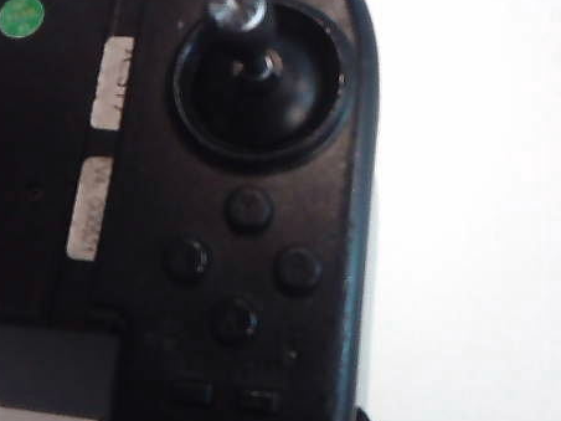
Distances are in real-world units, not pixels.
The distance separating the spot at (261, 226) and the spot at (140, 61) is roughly 4.0 cm.
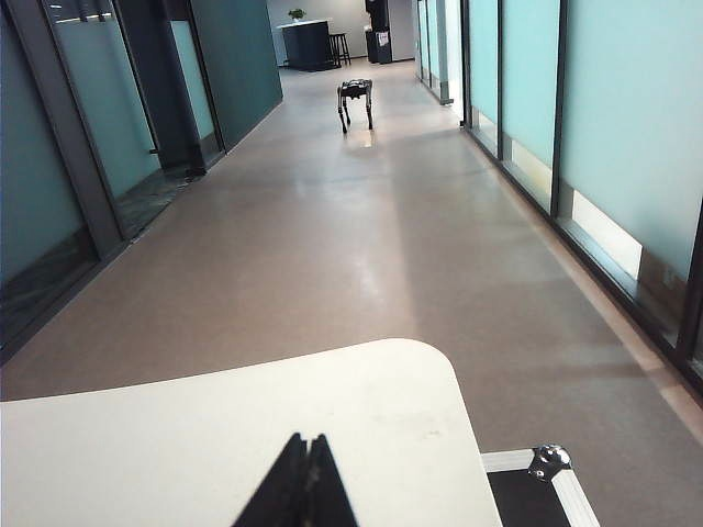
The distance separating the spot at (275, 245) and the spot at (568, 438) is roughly 176.2 cm.
